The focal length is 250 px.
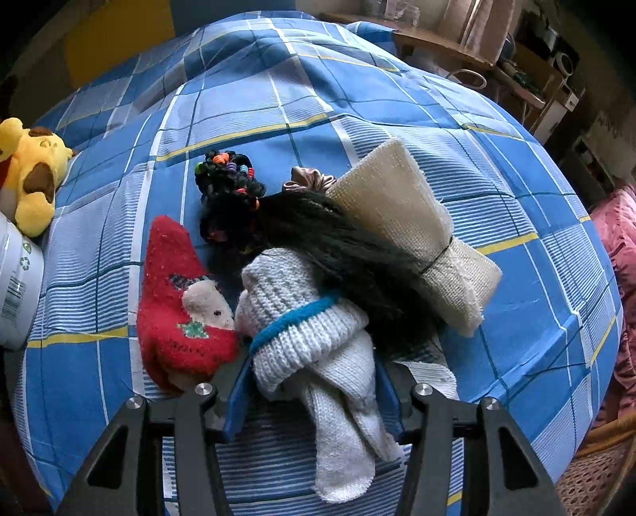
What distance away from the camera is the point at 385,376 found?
0.285 ft

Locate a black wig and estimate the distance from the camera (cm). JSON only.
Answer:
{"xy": [350, 254], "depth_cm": 9.6}

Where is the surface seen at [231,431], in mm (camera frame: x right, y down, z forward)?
(-27, 50, 65)

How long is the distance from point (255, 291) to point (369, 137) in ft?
0.536

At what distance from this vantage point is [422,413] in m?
0.066

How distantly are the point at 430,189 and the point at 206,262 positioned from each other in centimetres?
13.3

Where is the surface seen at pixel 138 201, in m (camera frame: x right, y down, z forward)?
(-0.145, -0.063, 0.158)

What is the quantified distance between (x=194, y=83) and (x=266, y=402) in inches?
16.12

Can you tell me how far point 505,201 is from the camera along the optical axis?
0.562 ft

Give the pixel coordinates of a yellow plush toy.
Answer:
[32,174]

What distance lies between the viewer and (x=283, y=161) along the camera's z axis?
0.576ft

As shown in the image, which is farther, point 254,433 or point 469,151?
point 469,151

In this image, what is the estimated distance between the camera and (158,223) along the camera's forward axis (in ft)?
0.369

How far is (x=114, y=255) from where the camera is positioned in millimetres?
139

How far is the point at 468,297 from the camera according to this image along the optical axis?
10.4 centimetres

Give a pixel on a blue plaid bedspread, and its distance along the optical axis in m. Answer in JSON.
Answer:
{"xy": [278, 99], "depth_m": 0.212}

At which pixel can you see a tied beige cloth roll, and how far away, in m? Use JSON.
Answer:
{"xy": [413, 234], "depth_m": 0.106}

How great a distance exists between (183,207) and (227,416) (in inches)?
5.85

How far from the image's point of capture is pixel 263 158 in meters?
0.177

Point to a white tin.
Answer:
(16, 285)

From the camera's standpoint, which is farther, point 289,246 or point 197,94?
point 197,94

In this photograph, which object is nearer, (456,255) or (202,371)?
(202,371)
